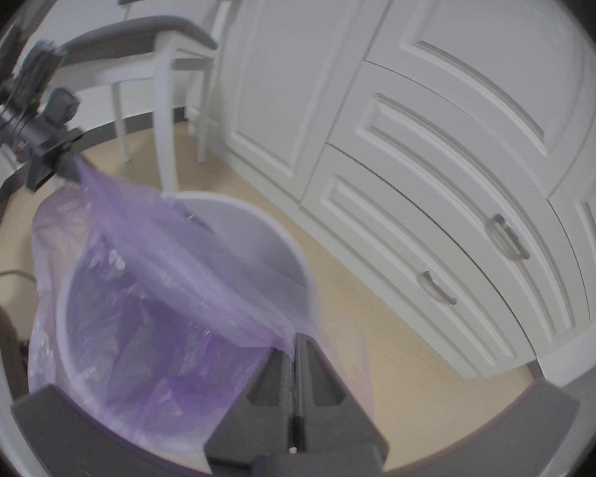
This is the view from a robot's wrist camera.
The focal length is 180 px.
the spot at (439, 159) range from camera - 23.6 centimetres
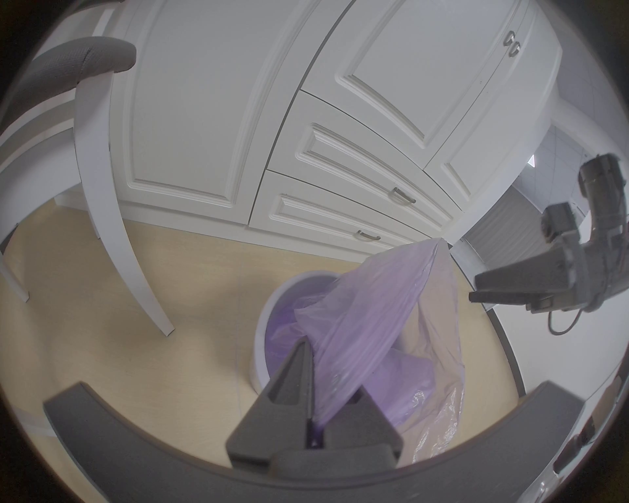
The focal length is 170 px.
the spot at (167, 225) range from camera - 40.5 centimetres
